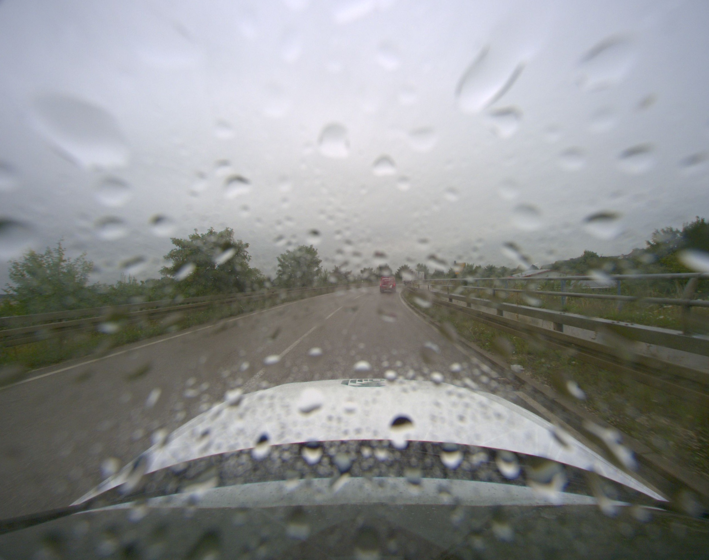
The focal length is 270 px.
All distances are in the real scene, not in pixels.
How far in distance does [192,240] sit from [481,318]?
60.3ft

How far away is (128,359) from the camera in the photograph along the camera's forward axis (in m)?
5.21

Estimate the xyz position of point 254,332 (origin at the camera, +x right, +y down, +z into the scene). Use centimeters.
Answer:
(-312, 159, 790)

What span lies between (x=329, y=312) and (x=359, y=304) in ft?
14.6

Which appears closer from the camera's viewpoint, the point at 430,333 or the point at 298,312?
the point at 430,333

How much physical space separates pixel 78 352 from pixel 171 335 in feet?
6.84

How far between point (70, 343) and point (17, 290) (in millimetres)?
8584

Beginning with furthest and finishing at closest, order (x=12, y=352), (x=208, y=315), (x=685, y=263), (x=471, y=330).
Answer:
(x=685, y=263)
(x=208, y=315)
(x=471, y=330)
(x=12, y=352)

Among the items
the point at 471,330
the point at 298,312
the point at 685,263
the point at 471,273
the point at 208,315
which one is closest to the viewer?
the point at 471,330

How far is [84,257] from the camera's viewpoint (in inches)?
432

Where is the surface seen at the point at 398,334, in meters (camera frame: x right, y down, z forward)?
(1.10, 1.54, 7.36)

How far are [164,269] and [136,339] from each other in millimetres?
11871

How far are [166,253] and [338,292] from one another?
60.1 feet

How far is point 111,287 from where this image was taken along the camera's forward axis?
37.8 feet

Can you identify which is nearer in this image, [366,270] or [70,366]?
[70,366]

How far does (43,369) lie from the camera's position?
15.5 feet

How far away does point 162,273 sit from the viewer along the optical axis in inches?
677

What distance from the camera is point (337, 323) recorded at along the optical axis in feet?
30.6

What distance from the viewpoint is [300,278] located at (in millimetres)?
32472

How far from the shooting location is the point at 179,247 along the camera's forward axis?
1692cm

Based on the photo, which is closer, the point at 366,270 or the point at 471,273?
the point at 471,273

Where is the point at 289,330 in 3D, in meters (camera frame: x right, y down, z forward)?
(-2.07, 1.53, 7.87)

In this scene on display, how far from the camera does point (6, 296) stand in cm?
982
